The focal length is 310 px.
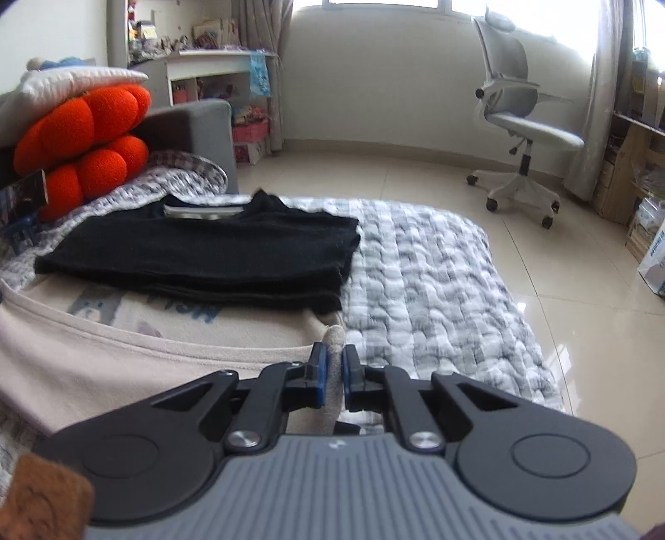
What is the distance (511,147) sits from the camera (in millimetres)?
1698

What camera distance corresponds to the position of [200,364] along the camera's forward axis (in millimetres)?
157

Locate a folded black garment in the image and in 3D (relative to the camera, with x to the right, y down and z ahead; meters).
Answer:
(199, 258), at (-0.127, -0.017, 0.272)

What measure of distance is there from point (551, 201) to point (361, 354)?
1.713 m

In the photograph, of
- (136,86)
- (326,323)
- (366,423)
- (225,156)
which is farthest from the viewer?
(225,156)

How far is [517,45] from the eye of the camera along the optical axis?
1.142 meters

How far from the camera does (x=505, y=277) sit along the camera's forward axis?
0.931 m

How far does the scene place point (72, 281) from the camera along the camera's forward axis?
25.3 centimetres

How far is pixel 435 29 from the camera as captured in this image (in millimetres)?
1396

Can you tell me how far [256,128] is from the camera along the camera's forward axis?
5.746 ft

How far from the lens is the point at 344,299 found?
245 mm

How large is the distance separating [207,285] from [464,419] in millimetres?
227

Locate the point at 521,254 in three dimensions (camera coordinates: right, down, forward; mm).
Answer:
(731, -82, 1044)

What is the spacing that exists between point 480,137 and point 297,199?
1.864 meters

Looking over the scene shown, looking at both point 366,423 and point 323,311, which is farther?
point 323,311

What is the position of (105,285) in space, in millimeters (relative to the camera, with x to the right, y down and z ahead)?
(-235, 10, 254)

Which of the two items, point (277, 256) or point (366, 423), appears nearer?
point (366, 423)

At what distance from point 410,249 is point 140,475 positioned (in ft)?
0.976
